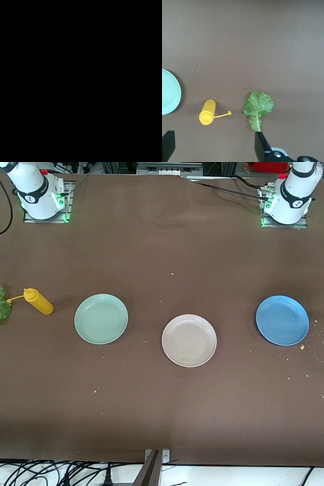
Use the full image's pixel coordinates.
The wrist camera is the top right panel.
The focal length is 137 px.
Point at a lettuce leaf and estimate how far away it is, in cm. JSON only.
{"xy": [258, 107], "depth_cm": 55.7}
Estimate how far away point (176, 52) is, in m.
0.54
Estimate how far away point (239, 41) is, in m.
0.53
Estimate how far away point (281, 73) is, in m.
0.54
